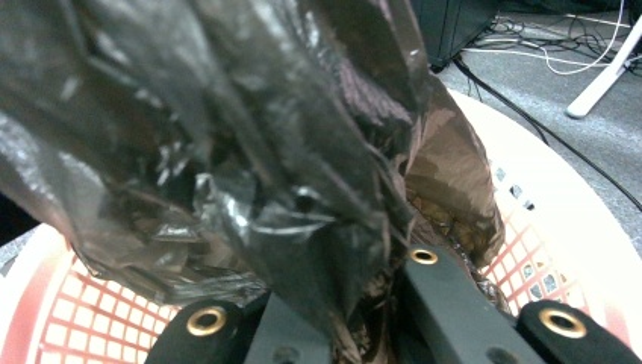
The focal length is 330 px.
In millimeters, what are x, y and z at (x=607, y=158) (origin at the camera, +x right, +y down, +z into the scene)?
(1112, -89, 1263)

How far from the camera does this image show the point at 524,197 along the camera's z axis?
0.170 metres

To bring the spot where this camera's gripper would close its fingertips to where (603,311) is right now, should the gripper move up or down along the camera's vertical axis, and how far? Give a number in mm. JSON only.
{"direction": "down", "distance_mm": 43}

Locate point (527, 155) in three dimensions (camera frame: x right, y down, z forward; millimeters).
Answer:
(107, -13, 168)

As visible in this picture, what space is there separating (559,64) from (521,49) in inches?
8.40

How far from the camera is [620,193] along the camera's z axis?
3.807 feet

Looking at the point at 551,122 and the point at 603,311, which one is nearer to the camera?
the point at 603,311

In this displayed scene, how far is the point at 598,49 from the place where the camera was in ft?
5.496

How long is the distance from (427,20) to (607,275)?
1.662 meters

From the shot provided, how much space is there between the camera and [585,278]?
13.6cm

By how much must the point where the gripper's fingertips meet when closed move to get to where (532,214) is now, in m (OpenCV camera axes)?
(0.098, 0.010, 0.053)

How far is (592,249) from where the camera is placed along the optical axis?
0.443 ft

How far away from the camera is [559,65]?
5.465ft

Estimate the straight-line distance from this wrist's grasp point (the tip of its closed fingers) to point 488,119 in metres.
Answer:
0.125

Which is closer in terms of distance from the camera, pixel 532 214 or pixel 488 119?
pixel 532 214

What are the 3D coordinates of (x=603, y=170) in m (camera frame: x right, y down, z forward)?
(1.064, -0.041, 1.228)

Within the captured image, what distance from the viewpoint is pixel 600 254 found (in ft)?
0.434

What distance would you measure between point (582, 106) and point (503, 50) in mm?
574

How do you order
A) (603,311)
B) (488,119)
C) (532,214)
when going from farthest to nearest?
(488,119) > (532,214) > (603,311)

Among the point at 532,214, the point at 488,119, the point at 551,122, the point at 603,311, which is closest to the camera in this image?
the point at 603,311

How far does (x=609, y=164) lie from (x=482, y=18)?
995 mm

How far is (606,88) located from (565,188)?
1820mm

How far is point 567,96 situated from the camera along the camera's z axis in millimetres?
1512

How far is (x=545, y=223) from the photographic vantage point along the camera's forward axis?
0.158 m
